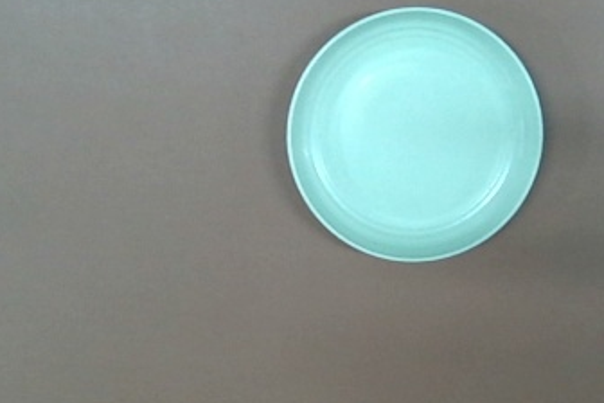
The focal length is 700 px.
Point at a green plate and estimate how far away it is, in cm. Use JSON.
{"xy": [412, 135], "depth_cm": 56.5}
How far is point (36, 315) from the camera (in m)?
0.60
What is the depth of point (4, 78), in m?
0.56
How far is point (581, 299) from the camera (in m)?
0.60
